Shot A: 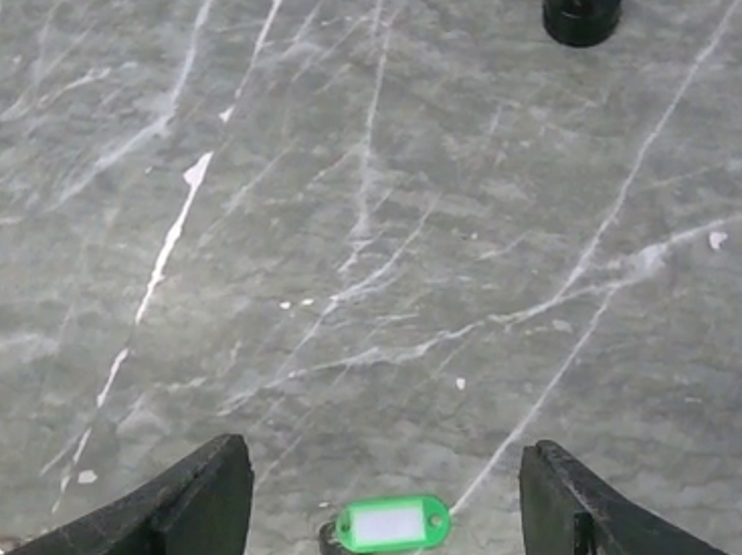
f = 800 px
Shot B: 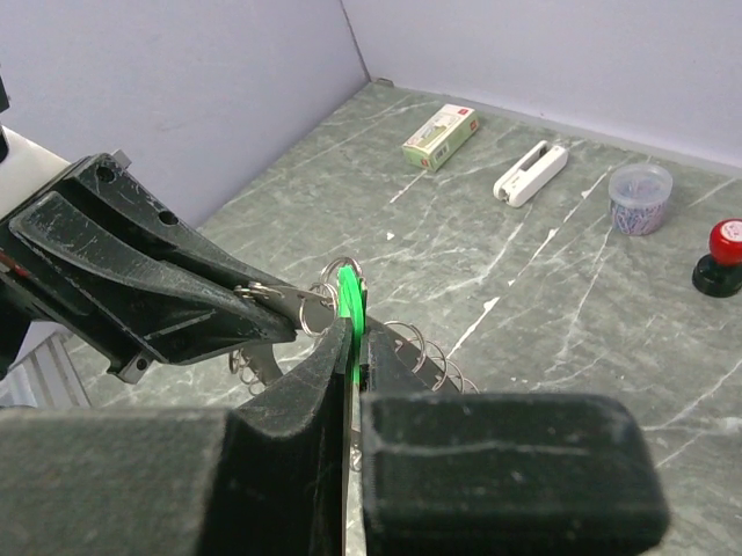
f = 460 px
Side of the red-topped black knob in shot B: right.
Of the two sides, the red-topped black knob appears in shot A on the right.
